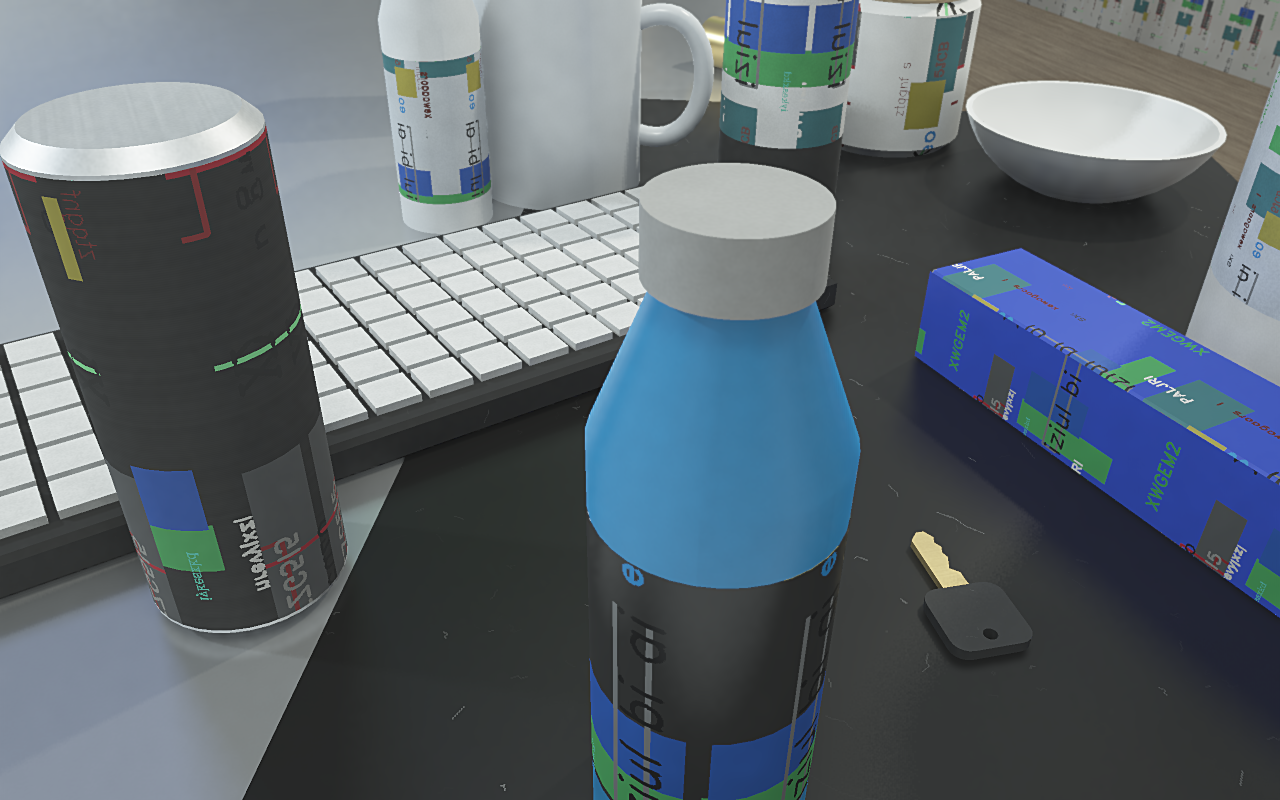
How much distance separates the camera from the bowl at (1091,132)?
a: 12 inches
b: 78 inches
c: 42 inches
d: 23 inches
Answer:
d: 23 inches
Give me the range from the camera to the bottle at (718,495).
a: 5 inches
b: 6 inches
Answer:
b: 6 inches
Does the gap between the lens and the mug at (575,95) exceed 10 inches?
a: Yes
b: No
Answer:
a: Yes
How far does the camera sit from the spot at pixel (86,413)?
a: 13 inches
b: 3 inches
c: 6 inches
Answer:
a: 13 inches
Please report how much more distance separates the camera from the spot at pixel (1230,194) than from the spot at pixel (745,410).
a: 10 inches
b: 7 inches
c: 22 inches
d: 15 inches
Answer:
d: 15 inches
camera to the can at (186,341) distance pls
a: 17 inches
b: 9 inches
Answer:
b: 9 inches
